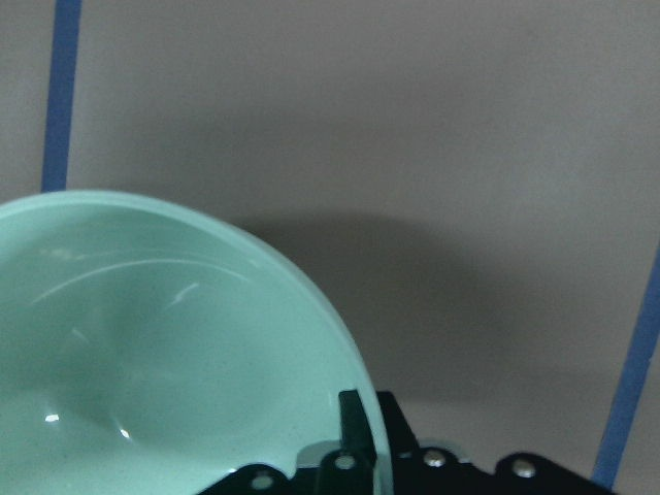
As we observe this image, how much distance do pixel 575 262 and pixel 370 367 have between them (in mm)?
88

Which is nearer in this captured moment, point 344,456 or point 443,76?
point 344,456

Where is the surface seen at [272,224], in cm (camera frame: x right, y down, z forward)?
(-2.3, -1.0, 18.4)

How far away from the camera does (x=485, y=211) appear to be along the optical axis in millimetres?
179

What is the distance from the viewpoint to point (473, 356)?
0.188 m

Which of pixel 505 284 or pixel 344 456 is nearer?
pixel 344 456

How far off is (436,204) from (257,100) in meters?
0.077

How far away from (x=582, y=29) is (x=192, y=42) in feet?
0.457

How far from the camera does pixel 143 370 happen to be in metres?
0.182

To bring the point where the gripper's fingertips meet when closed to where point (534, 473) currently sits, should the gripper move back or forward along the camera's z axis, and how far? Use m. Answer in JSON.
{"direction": "back", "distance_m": 0.054}

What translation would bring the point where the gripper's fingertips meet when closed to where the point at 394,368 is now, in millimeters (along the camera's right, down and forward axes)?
(12, -10, 30)

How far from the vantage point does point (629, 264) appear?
17.9 cm

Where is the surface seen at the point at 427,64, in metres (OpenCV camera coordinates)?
(0.034, -0.067, 0.172)

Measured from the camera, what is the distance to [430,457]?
11.4cm

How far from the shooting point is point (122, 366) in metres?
0.182

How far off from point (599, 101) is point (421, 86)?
6.4cm

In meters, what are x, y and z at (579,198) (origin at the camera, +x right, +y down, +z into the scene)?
(0.091, -0.019, 0.177)

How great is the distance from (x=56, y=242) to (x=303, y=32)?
0.113 m

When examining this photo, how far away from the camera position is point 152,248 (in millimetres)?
170

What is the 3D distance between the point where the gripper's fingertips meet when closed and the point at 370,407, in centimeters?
1.9

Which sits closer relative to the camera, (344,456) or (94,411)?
(344,456)

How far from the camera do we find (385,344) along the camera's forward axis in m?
0.189

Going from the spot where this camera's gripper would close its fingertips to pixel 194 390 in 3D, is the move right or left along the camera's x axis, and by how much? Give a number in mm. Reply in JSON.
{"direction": "left", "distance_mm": 65}

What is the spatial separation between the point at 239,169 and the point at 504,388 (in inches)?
5.28

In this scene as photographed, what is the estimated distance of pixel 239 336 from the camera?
0.585 ft
